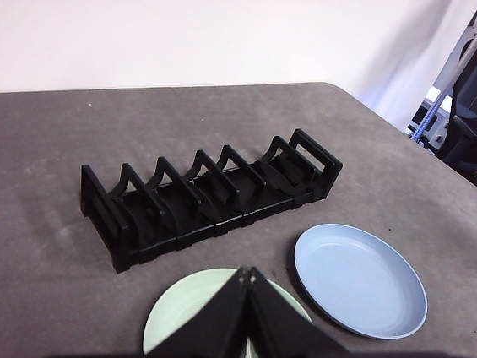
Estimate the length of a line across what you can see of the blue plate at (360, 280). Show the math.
Real size ≈ 19.8 cm
Edges: (309, 230), (412, 333)
Size in pixels = sqrt((412 - 309)^2 + (333 - 230)^2) = 146 px
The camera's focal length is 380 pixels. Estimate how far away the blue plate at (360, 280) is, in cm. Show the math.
Depth = focal length * real size / size in pixels = 380 * 19.8 / 146 = 51.5 cm
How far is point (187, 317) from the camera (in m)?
0.443
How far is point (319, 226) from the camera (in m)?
0.604
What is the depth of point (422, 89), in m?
1.607
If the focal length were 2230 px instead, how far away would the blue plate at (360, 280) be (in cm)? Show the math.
Depth = focal length * real size / size in pixels = 2230 * 19.8 / 146 = 302.4 cm
